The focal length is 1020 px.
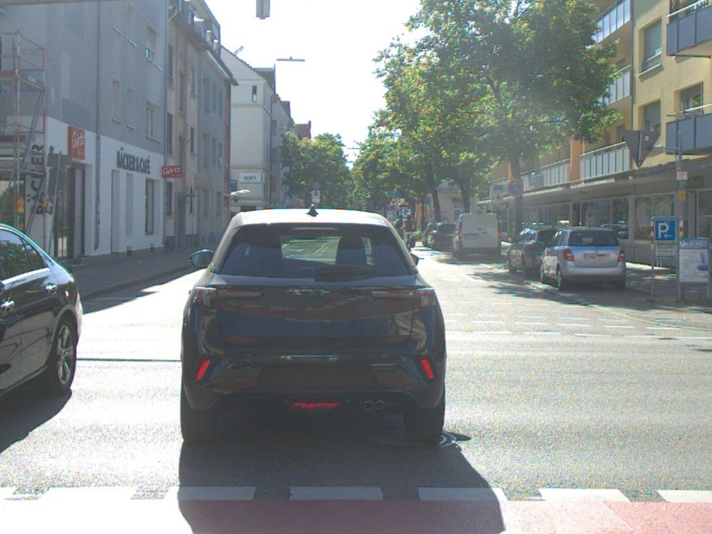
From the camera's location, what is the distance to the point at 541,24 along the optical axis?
106 feet

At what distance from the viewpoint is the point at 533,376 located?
9778mm

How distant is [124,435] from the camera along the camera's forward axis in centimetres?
707

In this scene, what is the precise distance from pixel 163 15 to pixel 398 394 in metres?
37.4

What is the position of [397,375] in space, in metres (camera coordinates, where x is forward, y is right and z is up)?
(6.42, 0.26, -0.65)

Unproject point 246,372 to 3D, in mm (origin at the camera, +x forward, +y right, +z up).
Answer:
(6390, -681, -626)

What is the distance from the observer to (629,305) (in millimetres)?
19921

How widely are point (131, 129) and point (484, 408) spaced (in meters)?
29.3

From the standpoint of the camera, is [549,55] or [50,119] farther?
[549,55]

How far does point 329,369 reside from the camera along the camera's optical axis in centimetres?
640

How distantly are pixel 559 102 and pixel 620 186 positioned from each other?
9.73 meters

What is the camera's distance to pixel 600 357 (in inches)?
444

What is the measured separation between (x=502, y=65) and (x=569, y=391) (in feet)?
80.9

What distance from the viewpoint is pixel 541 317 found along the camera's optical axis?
55.9 feet

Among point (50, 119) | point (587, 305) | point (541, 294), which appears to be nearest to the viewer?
point (587, 305)

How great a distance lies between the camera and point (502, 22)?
31.7 metres

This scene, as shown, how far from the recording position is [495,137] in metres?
34.4

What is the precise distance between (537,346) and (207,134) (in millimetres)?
44717

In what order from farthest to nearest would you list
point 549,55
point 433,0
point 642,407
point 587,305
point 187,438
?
1. point 433,0
2. point 549,55
3. point 587,305
4. point 642,407
5. point 187,438

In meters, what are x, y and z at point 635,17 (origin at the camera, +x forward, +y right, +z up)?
(38.35, 10.62, 9.04)

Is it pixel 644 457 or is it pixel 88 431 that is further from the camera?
pixel 88 431

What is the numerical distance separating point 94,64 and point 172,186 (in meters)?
15.1

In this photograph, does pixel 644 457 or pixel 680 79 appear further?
pixel 680 79
